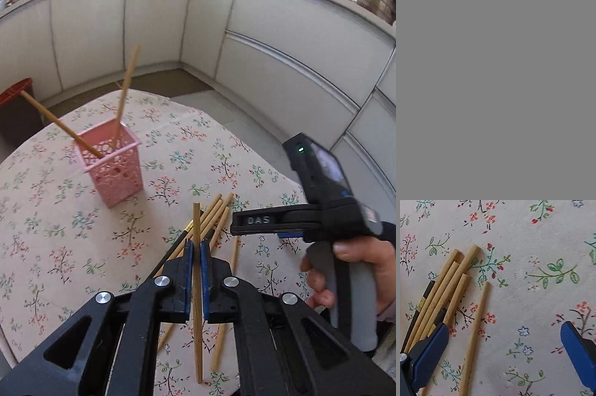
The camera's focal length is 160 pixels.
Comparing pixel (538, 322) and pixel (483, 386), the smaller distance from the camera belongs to pixel (538, 322).
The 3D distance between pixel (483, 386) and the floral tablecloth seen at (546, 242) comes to 15.9 centimeters.
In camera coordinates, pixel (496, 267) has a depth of 14.0 centimeters.
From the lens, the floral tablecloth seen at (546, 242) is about 12.4 centimeters away.
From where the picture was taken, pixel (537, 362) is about 13.3 centimeters away.
